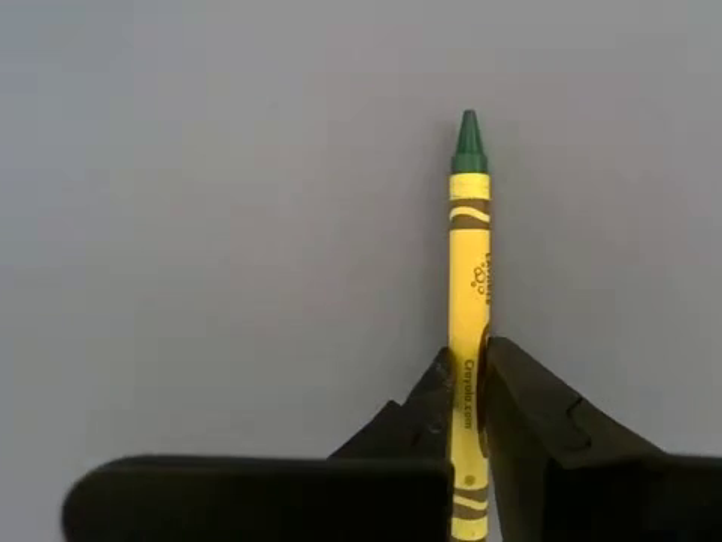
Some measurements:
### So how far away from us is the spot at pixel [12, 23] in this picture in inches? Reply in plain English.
Looks like 4.5 inches.

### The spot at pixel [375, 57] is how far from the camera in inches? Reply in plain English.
Approximately 4.1 inches.

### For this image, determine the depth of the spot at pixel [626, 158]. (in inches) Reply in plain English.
It's about 3.9 inches away.

